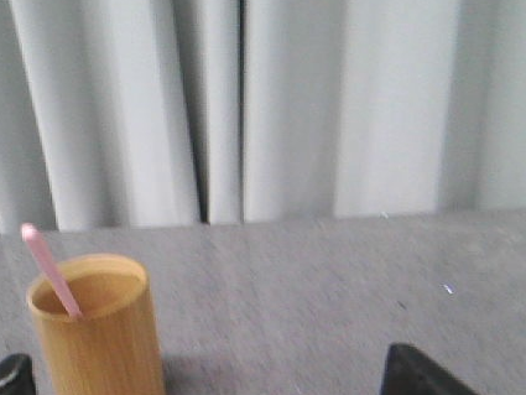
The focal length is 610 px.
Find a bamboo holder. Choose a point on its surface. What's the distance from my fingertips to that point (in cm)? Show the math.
Where the fingertips would meet: at (222, 394), depth ≈ 11.7 cm
Bamboo holder: at (102, 353), depth ≈ 40.4 cm
Forward = object depth − fingertip depth = 40.4 − 11.7 = 28.7 cm
Right of the fingertips ≈ -7.2 cm
Down from the fingertips ≈ 5.2 cm
Distance = √(forward² + right² + down²) = √(28.7² + (-7.2)² + 5.2²) = 30.0 cm
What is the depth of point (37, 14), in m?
0.68
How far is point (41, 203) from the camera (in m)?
0.82
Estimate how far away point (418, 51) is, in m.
0.67
